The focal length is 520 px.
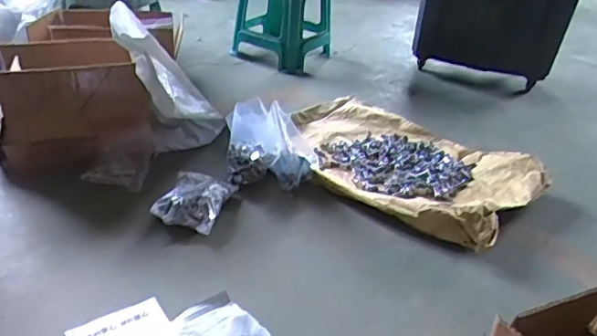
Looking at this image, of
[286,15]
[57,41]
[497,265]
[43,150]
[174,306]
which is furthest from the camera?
[286,15]

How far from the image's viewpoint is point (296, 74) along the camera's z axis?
2091 millimetres

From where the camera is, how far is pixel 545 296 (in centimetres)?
108.9

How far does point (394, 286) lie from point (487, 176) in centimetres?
55.9

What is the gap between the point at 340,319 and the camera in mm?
985

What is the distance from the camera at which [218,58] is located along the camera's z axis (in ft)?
7.271

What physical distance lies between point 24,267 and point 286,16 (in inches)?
53.48

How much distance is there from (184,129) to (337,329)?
796mm

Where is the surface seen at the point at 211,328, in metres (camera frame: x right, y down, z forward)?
(-0.156, 0.286, 0.929)

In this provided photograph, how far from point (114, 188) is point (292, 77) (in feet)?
3.259

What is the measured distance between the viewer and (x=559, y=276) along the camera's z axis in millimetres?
1142

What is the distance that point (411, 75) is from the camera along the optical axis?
6.777ft

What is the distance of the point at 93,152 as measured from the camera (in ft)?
4.246

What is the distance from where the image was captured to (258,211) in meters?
1.254

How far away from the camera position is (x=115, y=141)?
4.476 ft

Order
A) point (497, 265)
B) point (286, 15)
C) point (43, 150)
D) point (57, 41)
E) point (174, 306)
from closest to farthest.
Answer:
point (174, 306), point (497, 265), point (43, 150), point (57, 41), point (286, 15)

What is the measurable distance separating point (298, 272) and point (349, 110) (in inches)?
32.98

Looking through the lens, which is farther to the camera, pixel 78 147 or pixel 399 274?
pixel 78 147

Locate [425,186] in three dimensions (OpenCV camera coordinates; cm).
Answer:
(34.1, 5.0, 139.3)

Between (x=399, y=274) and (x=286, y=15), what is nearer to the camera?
(x=399, y=274)

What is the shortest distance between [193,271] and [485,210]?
0.656 m

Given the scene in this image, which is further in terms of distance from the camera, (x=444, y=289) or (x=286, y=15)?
(x=286, y=15)

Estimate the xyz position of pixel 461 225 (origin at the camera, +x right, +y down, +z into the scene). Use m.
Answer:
(0.364, 0.127, 1.161)
